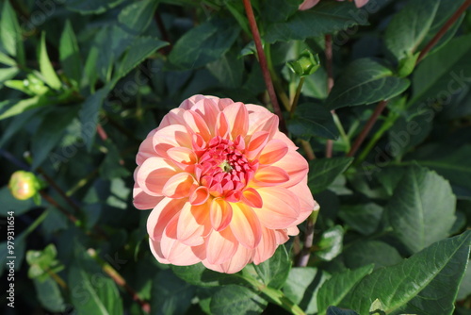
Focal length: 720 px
Straight-line distance, the green leaf at (421,208) to the flower center at (225,168): 14.1 centimeters.
Measured from the camera, the farther of the spot at (420,260) and the green stem at (378,136) is the green stem at (378,136).
Of the green leaf at (421,208) and the peach colored petal at (234,261), the one nearer the lens is the peach colored petal.
The flower center sits 35.5 centimeters from the camera.
The distance from the camera to the reddish brown stem at (367,127) is 45.0 centimeters.
The reddish brown stem at (367,127) and the peach colored petal at (234,261) are 14.8 centimeters apart.
